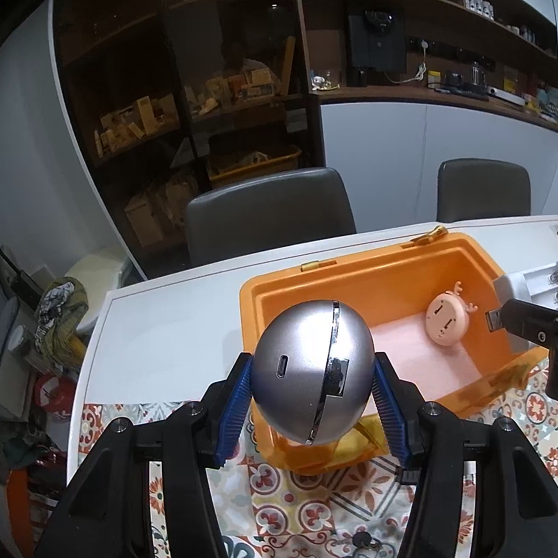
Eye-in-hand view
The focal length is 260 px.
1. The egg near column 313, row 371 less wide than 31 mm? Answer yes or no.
No.
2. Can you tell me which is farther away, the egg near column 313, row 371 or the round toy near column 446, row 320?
The round toy.
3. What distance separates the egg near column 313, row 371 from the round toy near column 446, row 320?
28.8 cm.
